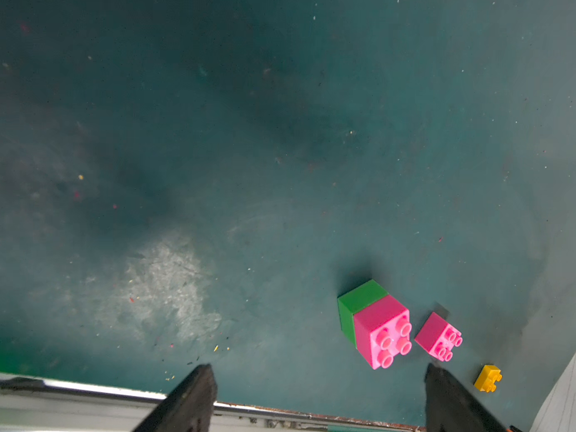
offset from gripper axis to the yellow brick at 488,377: 22.1 cm to the right, 25.0 cm down
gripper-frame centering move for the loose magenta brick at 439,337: 10.6 cm to the right, 11.3 cm down
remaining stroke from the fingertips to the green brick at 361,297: 9.2 cm
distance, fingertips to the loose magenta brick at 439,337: 19.8 cm
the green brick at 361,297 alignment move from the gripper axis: 2.8 cm to the right, 4.3 cm down
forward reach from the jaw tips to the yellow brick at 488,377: 18.5 cm
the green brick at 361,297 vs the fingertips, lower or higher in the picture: higher
